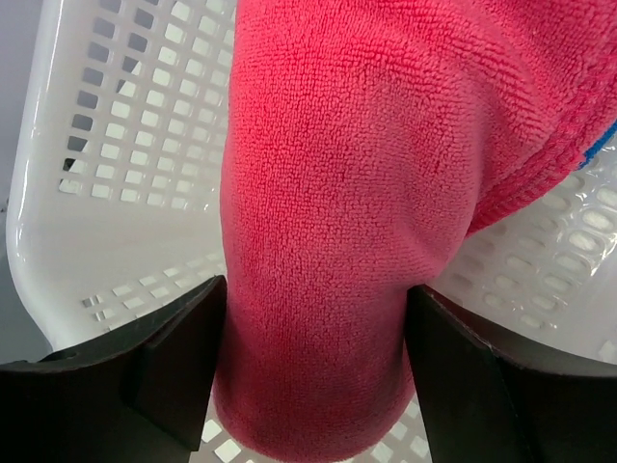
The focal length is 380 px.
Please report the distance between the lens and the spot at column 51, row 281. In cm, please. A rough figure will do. 17 centimetres
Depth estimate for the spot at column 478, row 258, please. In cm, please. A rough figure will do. 17 centimetres
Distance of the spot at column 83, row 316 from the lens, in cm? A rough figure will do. 17 centimetres
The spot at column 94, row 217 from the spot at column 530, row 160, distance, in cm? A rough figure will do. 18 centimetres
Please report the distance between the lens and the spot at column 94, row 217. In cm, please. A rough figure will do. 18 centimetres
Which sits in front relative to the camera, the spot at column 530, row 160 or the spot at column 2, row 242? The spot at column 530, row 160
